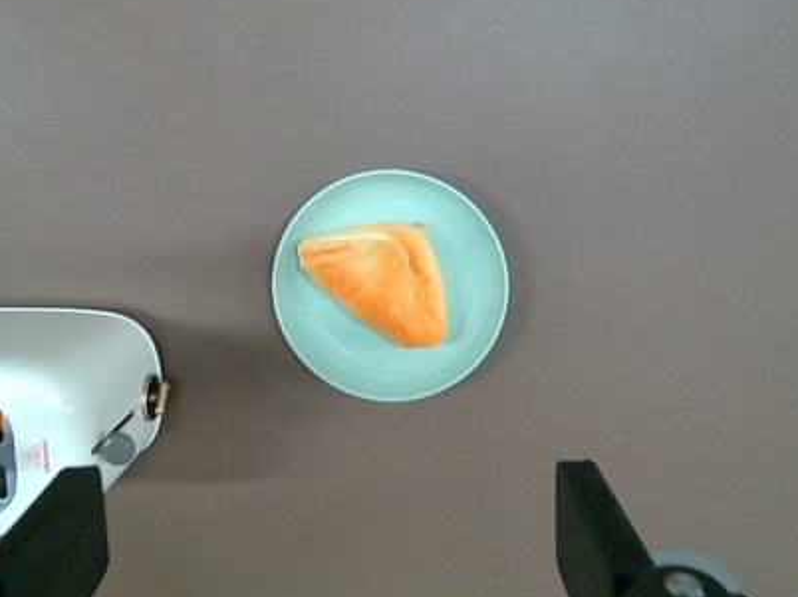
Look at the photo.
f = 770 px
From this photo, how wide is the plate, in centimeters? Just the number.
20.0
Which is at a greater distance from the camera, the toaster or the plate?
plate
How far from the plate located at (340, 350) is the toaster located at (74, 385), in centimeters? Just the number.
22.1
